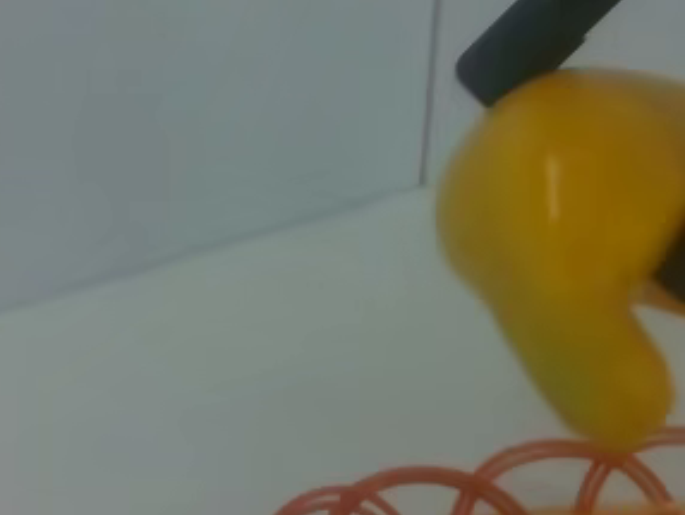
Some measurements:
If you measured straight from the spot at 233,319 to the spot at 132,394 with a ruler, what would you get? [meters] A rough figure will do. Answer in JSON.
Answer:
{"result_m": 0.07}
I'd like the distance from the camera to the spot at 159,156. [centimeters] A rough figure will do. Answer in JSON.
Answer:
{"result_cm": 55}
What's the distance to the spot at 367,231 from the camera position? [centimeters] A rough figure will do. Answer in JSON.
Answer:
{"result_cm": 63}
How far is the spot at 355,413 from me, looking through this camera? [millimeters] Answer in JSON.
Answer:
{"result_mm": 455}
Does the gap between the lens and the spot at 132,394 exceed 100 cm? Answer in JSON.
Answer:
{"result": false}
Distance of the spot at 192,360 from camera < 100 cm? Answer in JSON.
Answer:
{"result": true}
